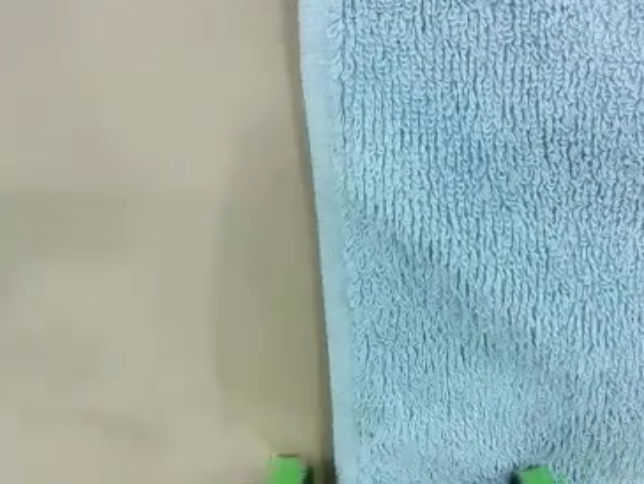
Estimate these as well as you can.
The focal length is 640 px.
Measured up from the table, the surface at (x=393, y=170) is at 0 cm.
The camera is 12 cm above the table.
